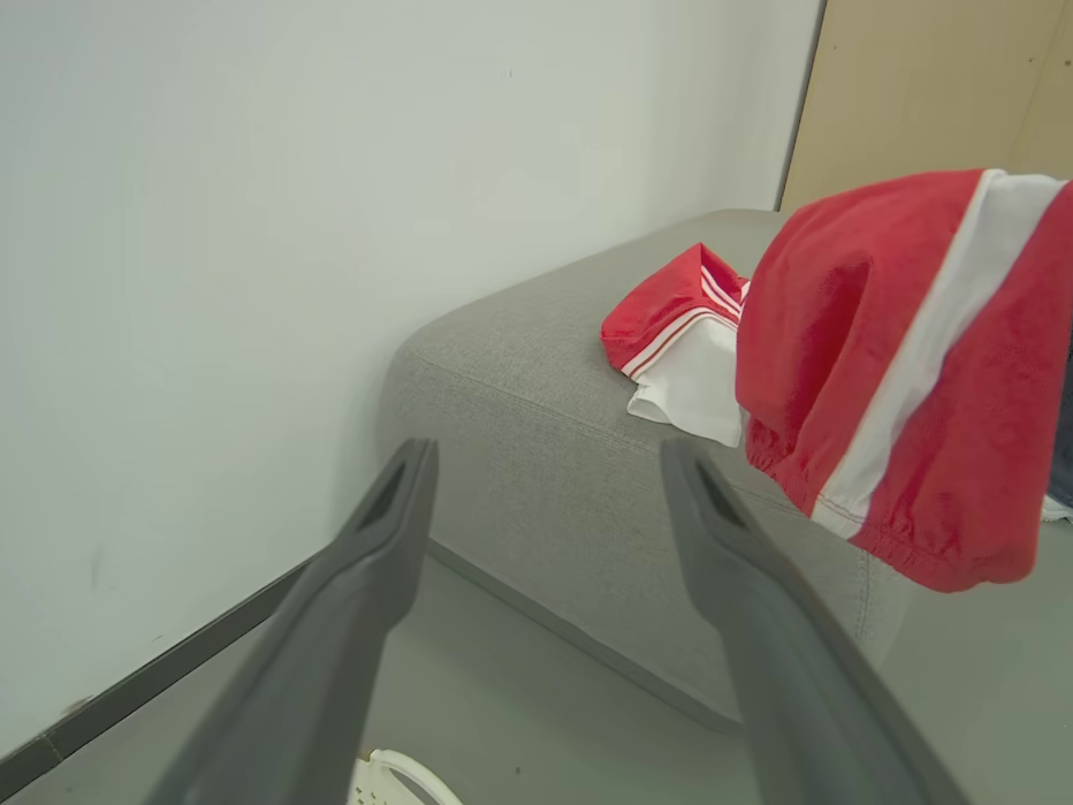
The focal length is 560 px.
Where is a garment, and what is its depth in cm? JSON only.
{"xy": [906, 323], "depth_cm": 23.6}
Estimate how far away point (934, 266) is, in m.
0.232
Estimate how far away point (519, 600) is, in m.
0.666
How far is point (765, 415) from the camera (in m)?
0.297
